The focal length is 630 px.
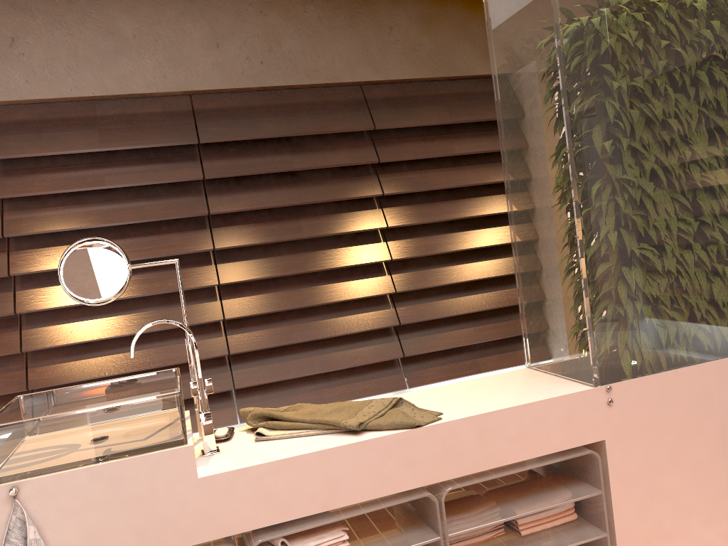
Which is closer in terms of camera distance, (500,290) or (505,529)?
(505,529)

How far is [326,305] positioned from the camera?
11.9 ft

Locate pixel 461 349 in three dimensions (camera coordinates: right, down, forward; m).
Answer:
(0.60, 0.47, 3.86)

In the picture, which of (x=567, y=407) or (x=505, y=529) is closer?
(x=567, y=407)

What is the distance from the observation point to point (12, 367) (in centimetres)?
313

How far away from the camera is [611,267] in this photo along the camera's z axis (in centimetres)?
175

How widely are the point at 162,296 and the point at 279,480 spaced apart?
209cm

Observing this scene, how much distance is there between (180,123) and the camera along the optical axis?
334 cm

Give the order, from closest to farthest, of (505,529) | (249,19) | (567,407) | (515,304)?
1. (567,407)
2. (505,529)
3. (249,19)
4. (515,304)

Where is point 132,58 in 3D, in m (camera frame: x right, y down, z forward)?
(-1.21, -1.12, 3.28)

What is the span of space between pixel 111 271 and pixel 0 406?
6.32ft

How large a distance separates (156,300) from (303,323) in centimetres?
80

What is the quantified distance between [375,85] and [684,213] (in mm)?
2313

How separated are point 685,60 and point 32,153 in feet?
9.34

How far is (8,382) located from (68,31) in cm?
178

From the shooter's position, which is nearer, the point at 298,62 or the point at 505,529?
the point at 505,529

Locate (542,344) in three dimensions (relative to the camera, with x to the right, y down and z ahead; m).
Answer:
(0.56, 0.22, 1.96)

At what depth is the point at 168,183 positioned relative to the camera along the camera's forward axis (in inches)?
133

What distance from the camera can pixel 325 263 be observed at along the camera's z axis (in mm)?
3536

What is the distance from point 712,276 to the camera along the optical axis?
1855 mm

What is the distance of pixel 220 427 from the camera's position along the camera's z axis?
3.37 metres

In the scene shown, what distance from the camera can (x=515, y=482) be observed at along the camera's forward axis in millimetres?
1894

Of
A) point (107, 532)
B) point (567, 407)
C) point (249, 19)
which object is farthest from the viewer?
point (249, 19)
